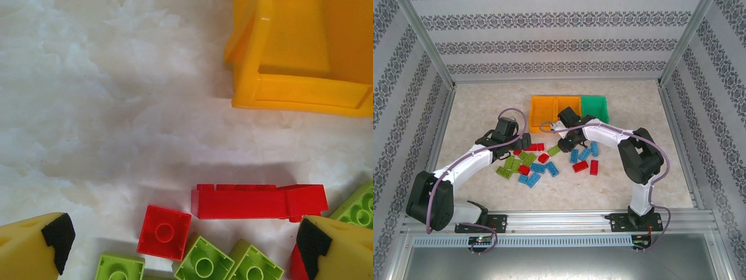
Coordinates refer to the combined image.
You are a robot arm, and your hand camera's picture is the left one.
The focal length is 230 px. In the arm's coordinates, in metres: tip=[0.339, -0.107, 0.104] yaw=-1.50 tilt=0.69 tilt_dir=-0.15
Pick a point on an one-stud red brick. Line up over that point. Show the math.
One-stud red brick: at (165, 232)
Where the gripper would land: (166, 211)
Gap right in the image ≈ -0.001 m
Gap up in the image ≈ -0.014 m
Image right, in the arm's axes = (cos(yaw), sin(yaw)) = (cos(-1.50), sin(-1.50)) = (0.071, -0.997)
Image up, in the arm's axes = (-sin(yaw), cos(yaw)) = (0.997, 0.071)
Move = gap right · image right + gap up · image up = -0.001 · (0.071, -0.997) + (-0.014) · (0.997, 0.071) = (-0.014, 0.000) m
Goal = tip + move = (0.339, -0.107) + (-0.014, 0.000) = (0.325, -0.107) m
Length of the move = √((-0.014)² + 0.000²) = 0.014 m
Already lined up (within 0.02 m)? 0.014 < 0.02, so yes
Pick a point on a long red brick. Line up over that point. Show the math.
Long red brick: at (256, 201)
Where the gripper would land: (166, 211)
Gap right in the image ≈ 0.063 m
Gap up in the image ≈ 0.008 m
Image right, in the arm's axes = (cos(yaw), sin(yaw)) = (cos(-1.50), sin(-1.50)) = (0.071, -0.997)
Image up, in the arm's axes = (-sin(yaw), cos(yaw)) = (0.997, 0.071)
Move = gap right · image right + gap up · image up = 0.063 · (0.071, -0.997) + 0.008 · (0.997, 0.071) = (0.012, -0.062) m
Goal = tip + move = (0.339, -0.107) + (0.012, -0.062) = (0.351, -0.169) m
Length of the move = √(0.012² + (-0.062)²) = 0.063 m
Already lined up (within 0.02 m)? 0.063 ≥ 0.02, so no
